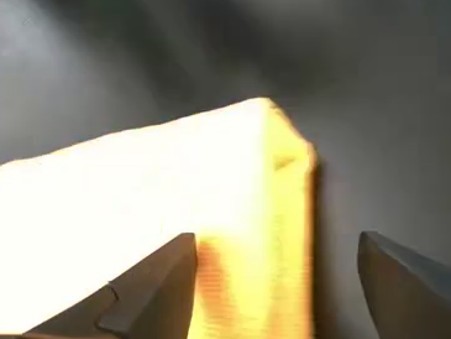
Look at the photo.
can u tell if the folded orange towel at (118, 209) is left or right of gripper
left
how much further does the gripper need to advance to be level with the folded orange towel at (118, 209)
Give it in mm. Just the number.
31
